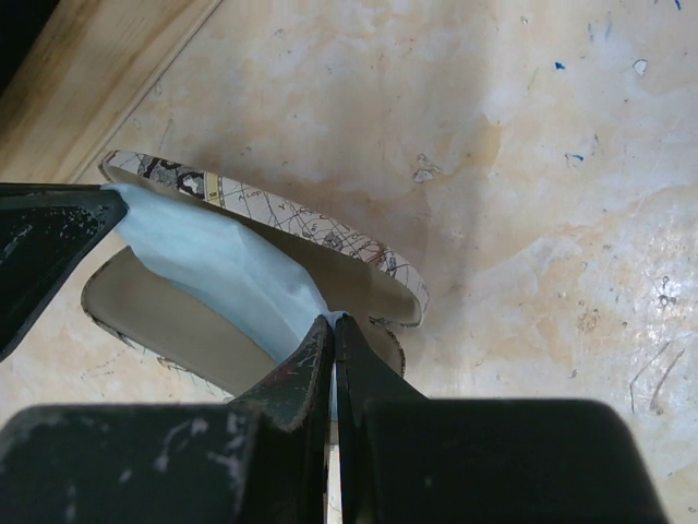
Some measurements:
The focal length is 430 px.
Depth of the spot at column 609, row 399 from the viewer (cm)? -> Approximately 16.6 cm.
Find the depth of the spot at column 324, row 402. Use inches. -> Approximately 3.0 in.
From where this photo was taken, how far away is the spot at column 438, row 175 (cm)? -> Approximately 17.9 cm.
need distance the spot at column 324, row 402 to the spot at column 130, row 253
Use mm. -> Approximately 173 mm.
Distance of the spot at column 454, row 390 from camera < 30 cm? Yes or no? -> Yes.
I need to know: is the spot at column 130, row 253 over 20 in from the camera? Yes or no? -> No.
